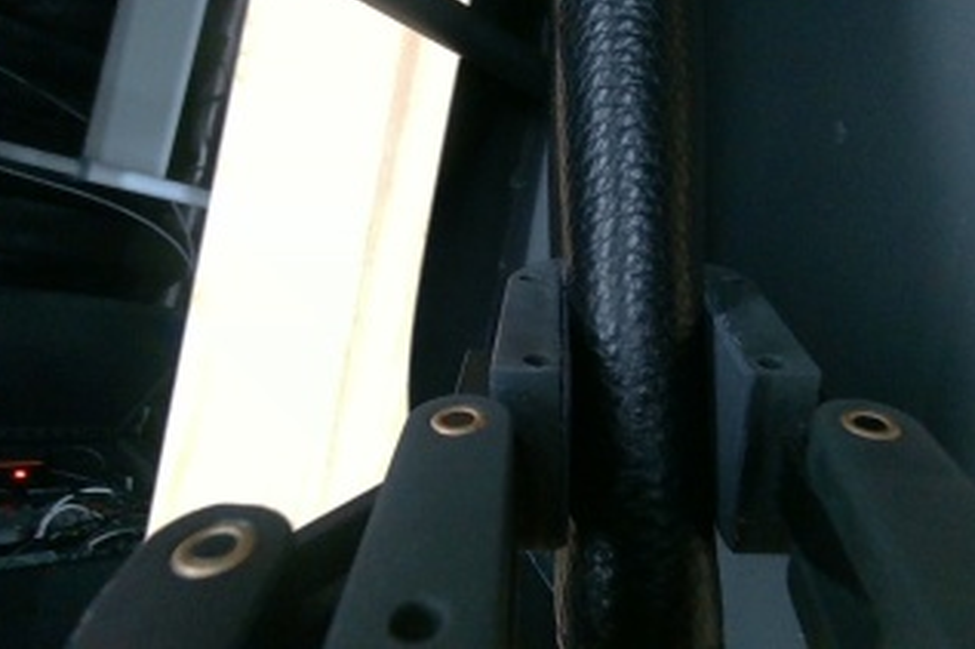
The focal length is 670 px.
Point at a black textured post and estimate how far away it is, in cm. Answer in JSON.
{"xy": [638, 570], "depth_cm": 8.5}
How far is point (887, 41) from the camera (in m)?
0.145
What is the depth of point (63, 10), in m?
1.355
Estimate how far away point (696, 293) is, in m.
0.094
